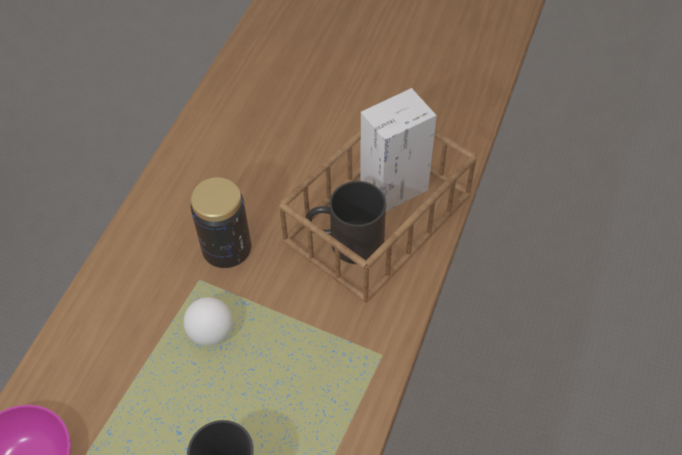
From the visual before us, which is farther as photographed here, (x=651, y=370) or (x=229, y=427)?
(x=651, y=370)

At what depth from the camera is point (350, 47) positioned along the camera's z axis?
154.5 cm

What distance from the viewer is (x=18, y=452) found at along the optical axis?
1122 millimetres

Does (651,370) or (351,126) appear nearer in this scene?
(351,126)

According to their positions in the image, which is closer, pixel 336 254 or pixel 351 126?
pixel 336 254

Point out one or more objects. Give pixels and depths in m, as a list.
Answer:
- mug (356, 210): 1.305 m
- ball (207, 321): 1.161 m

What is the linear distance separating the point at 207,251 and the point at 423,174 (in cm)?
34.4

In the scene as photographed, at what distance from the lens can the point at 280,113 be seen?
1.457 metres

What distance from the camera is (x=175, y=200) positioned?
1.356 metres

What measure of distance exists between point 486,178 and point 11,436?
1567mm

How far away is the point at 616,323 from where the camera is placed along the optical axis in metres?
2.129

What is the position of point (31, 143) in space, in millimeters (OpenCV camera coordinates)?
(-886, -239, 2483)

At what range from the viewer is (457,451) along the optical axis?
6.394 feet

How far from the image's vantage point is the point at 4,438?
112.0 centimetres

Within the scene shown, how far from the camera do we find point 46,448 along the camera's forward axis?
44.24 inches

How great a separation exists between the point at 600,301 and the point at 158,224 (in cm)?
126.2

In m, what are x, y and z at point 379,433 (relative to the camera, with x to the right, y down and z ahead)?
(0.051, 0.269, 1.134)

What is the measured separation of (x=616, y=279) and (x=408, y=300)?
44.32 inches
